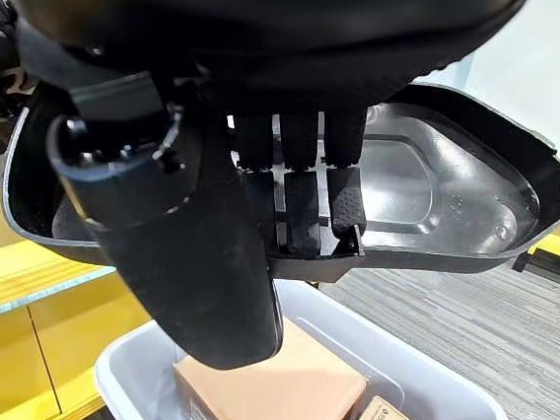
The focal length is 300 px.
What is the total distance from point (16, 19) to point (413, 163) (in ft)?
0.762

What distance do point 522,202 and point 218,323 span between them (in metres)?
0.182

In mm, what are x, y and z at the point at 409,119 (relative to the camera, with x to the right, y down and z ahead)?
(89, -62, 208)

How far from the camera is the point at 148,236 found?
0.196 feet

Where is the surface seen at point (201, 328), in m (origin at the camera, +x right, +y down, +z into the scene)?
(-0.021, 0.032, 0.079)

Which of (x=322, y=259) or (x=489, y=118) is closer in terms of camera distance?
(x=322, y=259)

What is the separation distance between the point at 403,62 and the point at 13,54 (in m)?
0.219

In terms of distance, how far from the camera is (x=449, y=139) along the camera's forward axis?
0.200 metres

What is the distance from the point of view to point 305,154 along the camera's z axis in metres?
0.112

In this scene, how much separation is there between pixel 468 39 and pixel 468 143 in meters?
0.175

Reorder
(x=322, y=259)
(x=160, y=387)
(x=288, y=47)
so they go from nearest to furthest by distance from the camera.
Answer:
1. (x=288, y=47)
2. (x=322, y=259)
3. (x=160, y=387)

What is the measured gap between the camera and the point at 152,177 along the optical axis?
2.13 inches

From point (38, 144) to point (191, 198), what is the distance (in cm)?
13.0

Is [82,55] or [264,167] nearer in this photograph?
[82,55]

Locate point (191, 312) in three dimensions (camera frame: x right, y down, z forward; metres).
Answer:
(-0.023, 0.026, 0.075)

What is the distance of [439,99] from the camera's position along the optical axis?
211 millimetres

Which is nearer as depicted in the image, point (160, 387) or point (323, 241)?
point (323, 241)

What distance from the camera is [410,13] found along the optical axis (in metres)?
0.045

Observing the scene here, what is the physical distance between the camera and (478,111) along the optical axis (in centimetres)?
20.1

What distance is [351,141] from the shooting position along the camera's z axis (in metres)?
0.107

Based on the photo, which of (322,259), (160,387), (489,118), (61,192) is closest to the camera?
(322,259)

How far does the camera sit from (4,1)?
14.6 cm
